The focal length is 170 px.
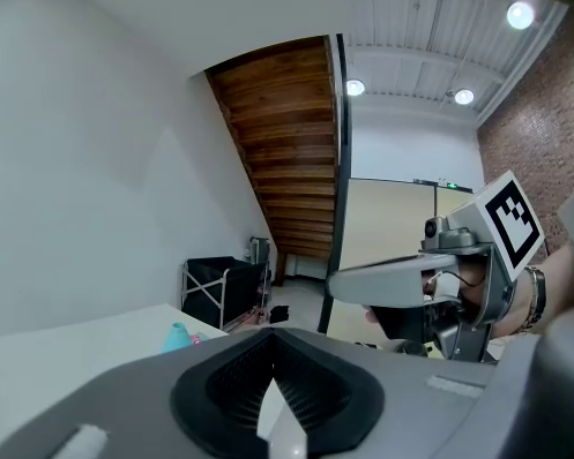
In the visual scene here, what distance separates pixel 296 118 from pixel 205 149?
0.968m

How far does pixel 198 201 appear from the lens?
1547mm

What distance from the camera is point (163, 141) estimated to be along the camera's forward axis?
1.103 meters

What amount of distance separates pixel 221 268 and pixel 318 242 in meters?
1.898

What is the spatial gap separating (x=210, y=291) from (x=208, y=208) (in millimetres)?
855

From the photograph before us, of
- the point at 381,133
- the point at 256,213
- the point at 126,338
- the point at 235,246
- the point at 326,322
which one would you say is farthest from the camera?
the point at 381,133

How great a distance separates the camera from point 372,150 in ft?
14.010

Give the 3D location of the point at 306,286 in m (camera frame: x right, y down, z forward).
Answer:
(0.475, 1.341, 3.964)

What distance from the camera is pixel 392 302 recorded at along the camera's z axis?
0.362 feet

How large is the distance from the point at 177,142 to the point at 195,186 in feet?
1.409

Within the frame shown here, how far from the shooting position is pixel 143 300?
103.7 centimetres

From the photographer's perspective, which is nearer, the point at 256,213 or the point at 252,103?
the point at 252,103

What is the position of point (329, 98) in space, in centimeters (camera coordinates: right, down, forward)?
(40.8, -120.6, 140.5)

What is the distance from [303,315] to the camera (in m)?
2.364

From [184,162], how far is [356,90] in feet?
13.791

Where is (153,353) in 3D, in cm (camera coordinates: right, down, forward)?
(-33.3, 31.0, 30.1)

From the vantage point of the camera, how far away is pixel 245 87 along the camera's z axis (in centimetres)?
146.1

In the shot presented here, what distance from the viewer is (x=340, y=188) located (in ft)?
6.461

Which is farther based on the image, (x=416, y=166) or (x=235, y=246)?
(x=416, y=166)

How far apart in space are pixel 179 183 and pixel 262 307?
1.621 m

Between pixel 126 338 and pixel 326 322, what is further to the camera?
pixel 326 322

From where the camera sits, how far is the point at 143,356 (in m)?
0.276

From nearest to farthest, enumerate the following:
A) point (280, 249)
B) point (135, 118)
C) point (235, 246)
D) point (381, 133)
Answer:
point (135, 118) < point (235, 246) < point (280, 249) < point (381, 133)
